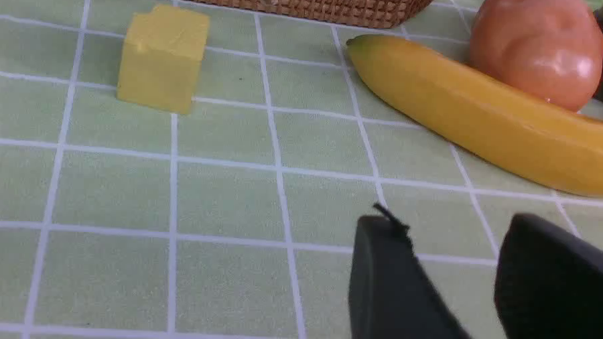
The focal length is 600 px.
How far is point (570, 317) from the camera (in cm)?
9.2
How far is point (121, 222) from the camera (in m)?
0.24
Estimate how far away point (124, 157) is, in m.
0.26
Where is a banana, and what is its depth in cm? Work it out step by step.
Position in the image: (494, 124)
Edges: (480, 157), (506, 85)
Size in the image = √((506 − 480)² + (157 − 85)²) = 77 px
True size ≈ 3.8 cm
Distance from the camera = focal length × true size ÷ size in the image = 600 × 3.8 ÷ 77 = 29.6 cm
